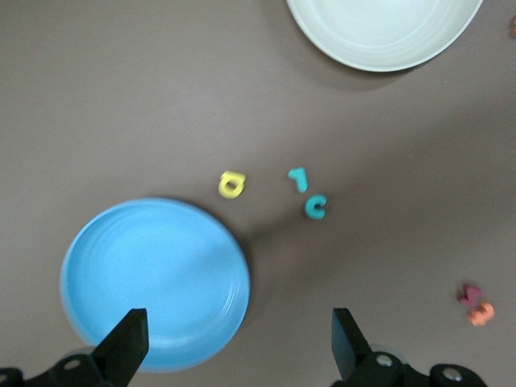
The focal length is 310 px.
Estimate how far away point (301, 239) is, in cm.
35.6
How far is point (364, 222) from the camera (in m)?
0.356
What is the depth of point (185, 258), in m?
0.347
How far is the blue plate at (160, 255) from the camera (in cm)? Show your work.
Real size ≈ 19.8 cm
Edges: (73, 241), (240, 323)
Size in pixels = sqrt((240 - 73)^2 + (323 - 241)^2) = 186 px
Distance = focal length * real size / size in pixels = 310 * 19.8 / 186 = 33.0 cm
